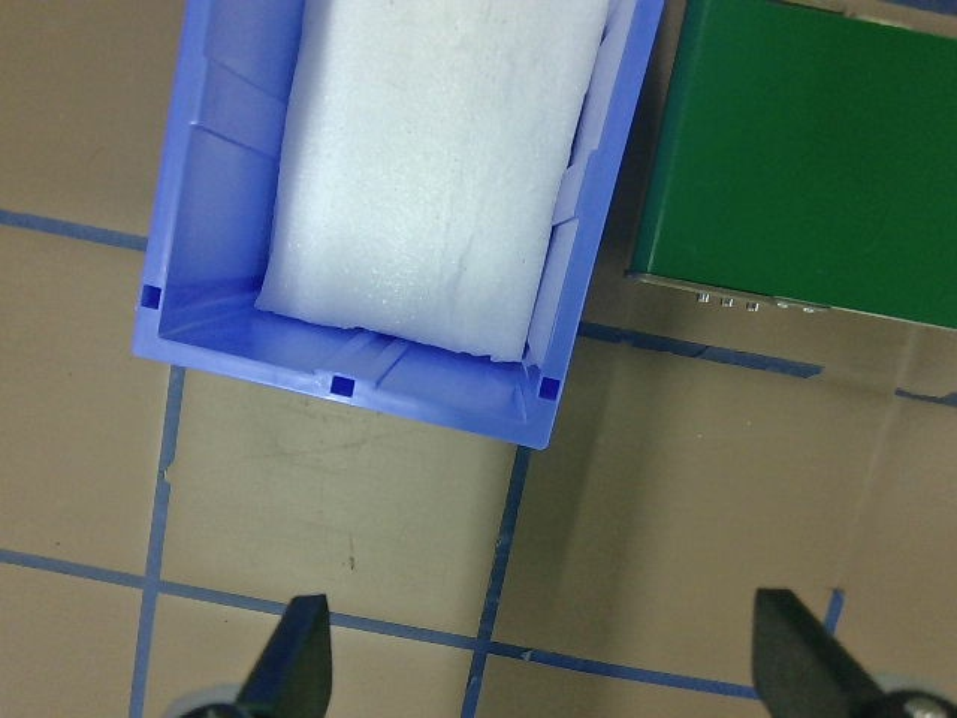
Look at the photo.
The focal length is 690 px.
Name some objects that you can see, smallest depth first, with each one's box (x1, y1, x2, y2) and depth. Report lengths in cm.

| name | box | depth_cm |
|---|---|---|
| blue plastic bin | [133, 0, 664, 447] | 35.6 |
| green metal box | [631, 0, 957, 328] | 36.5 |
| white foam sheet | [257, 0, 609, 360] | 40.6 |

